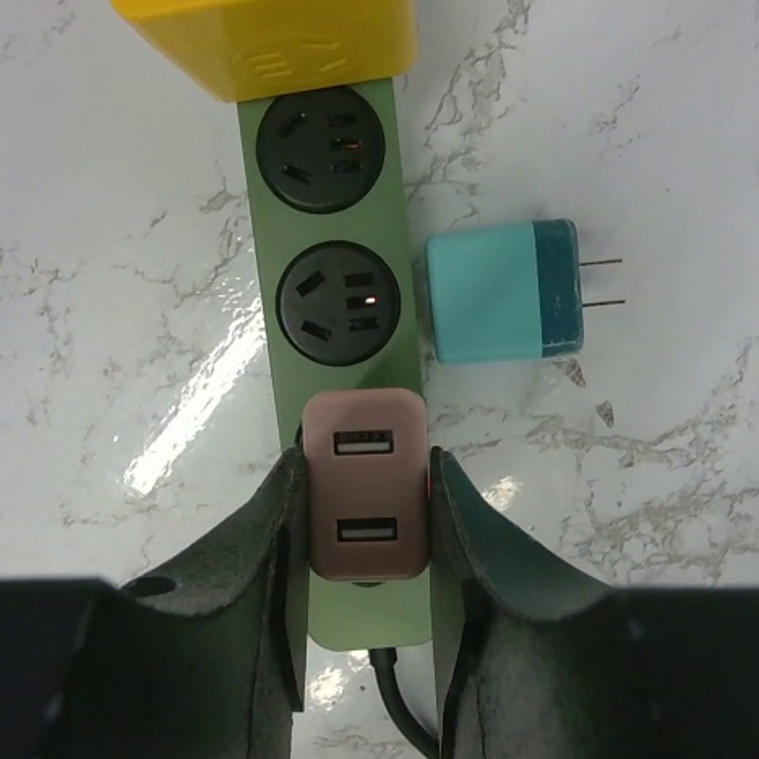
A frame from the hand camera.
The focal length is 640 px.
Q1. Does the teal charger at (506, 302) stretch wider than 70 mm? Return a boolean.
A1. false

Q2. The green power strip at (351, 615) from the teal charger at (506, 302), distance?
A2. My estimate is 10.9 cm.

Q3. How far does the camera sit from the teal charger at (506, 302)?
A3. 18.8 cm.

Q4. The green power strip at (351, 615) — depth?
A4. The camera is 20.3 cm from the green power strip at (351, 615).

